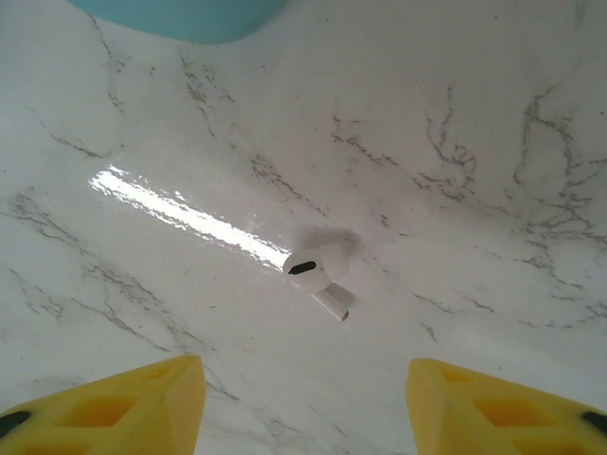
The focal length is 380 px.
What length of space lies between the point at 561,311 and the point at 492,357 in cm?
3.0

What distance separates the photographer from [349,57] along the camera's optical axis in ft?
0.344

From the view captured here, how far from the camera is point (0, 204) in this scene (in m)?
0.143

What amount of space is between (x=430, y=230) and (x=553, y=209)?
0.037 metres

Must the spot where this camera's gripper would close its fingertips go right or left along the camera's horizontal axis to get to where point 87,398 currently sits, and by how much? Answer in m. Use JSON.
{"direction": "left", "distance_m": 0.041}

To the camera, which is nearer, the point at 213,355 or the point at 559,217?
the point at 559,217

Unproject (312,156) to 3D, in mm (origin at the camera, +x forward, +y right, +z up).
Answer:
(119, 3, 23)

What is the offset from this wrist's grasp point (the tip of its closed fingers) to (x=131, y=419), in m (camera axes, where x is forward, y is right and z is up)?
(-0.032, -0.029, 0.004)

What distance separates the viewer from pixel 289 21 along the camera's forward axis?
0.337 ft

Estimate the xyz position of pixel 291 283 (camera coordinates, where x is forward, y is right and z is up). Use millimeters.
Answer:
(122, -4, -17)

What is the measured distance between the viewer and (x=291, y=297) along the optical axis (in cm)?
14.3

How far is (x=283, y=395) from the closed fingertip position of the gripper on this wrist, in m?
0.085

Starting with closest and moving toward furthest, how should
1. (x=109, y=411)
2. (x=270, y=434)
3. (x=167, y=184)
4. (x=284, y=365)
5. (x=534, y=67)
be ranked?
(x=109, y=411) → (x=534, y=67) → (x=167, y=184) → (x=284, y=365) → (x=270, y=434)

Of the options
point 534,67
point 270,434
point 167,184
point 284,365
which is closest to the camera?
point 534,67

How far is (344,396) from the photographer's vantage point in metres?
0.163

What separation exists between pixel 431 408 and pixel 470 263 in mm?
65

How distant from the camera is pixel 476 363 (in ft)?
0.476

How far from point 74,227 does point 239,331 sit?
0.250 feet

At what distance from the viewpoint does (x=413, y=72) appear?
104 millimetres

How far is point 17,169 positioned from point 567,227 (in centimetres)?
19.0

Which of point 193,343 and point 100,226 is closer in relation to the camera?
point 100,226

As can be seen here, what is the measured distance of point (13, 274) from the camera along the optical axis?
0.159 m

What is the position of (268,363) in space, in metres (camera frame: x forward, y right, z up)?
(0.160, -0.015, -0.057)

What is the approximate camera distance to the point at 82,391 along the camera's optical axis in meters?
0.071

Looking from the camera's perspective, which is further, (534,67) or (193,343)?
(193,343)

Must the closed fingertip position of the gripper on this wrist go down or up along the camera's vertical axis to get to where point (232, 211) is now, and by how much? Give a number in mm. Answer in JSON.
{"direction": "up", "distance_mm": 42}

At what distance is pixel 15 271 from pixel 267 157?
124mm
